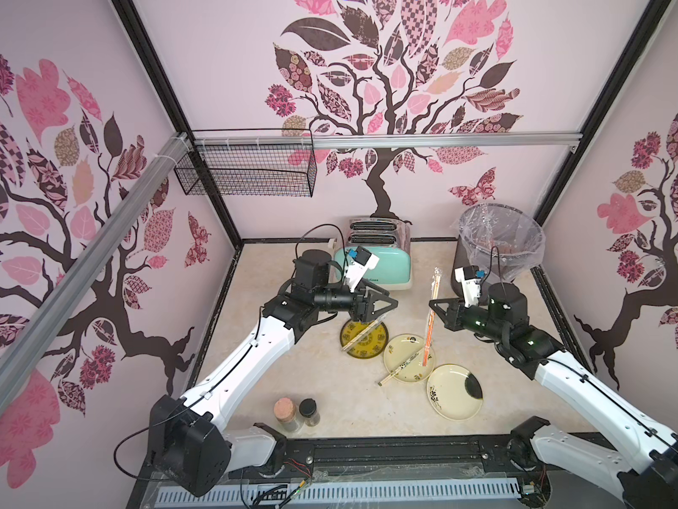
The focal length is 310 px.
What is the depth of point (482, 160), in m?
1.03
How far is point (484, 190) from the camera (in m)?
1.14
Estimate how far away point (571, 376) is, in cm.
50.4
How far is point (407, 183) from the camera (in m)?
1.10
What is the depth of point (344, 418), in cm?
81.9
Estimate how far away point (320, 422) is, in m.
0.81
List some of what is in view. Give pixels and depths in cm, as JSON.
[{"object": "white slotted cable duct", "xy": [503, 488], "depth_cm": 72.0}, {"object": "pink lid spice jar", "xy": [285, 409], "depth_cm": 72.6}, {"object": "black lid spice jar", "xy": [308, 406], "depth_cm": 73.9}, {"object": "cream plate with green patch", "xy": [454, 392], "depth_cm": 85.9}]
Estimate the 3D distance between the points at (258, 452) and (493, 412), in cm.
59.2
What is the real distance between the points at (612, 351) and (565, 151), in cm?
63.5
